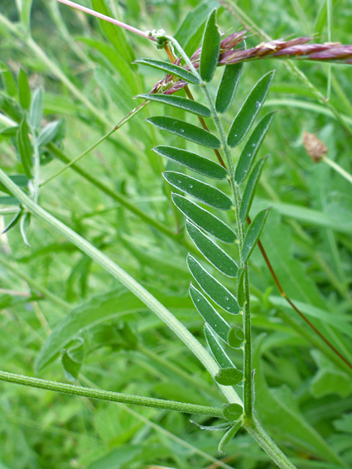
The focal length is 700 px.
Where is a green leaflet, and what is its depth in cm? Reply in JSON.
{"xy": [249, 110], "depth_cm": 15.7}
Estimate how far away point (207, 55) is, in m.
0.153
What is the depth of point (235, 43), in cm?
15.4
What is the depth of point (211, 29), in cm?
14.8
